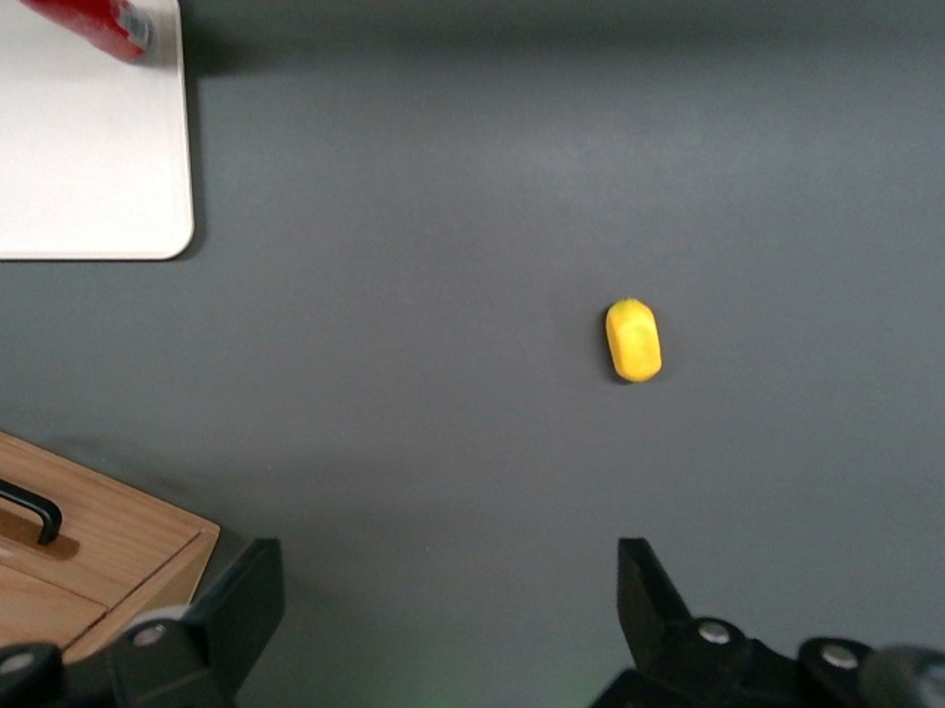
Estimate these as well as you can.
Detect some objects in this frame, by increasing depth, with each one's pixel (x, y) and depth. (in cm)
wooden drawer cabinet: [120, 552]; 50.9 cm
yellow block: [631, 326]; 53.7 cm
white tray: [95, 155]; 54.9 cm

